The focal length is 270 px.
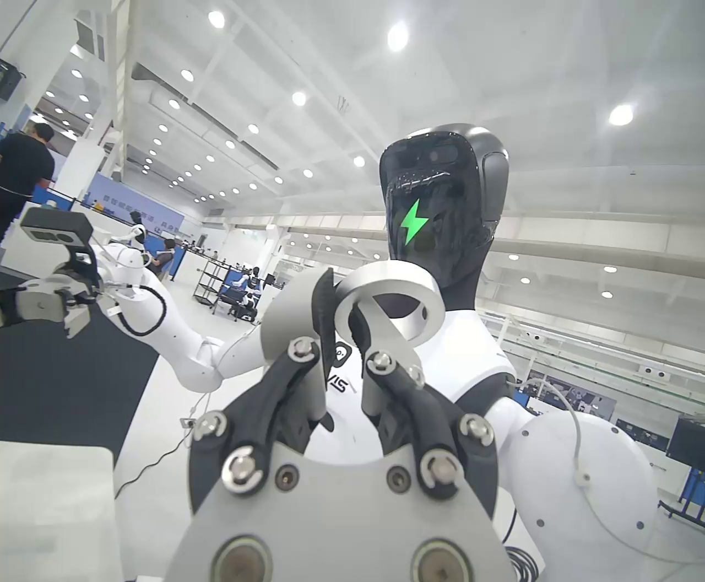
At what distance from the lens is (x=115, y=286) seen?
403 millimetres

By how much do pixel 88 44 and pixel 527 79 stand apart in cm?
754.2

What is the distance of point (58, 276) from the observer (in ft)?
1.076

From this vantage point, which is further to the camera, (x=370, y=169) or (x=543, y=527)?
(x=370, y=169)

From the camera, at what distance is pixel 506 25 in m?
2.940

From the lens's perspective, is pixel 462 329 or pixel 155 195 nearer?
pixel 462 329

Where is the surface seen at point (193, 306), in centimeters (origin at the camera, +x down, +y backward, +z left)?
(24.7, -527.0, 305.1)

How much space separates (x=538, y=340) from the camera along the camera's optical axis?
7090 millimetres

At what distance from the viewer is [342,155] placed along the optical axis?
6.075m

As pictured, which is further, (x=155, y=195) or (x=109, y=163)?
(x=155, y=195)

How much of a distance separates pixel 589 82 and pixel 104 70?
8.456 meters

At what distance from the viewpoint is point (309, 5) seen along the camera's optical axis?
11.168 feet

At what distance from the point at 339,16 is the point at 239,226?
18.663 ft

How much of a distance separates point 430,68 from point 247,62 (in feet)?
10.727

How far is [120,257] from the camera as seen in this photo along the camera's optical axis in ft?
1.393

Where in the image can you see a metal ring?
[385, 273]

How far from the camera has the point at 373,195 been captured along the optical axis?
7.059 meters

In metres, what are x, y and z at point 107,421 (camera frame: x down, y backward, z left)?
(0.528, -1.032, 0.989)
